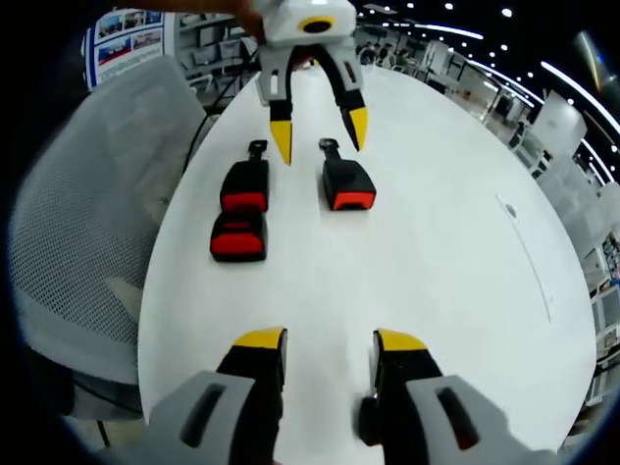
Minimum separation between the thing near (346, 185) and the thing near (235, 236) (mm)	69
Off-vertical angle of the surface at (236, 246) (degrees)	40
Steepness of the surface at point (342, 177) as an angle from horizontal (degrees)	5
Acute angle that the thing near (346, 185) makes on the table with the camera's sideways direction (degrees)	82
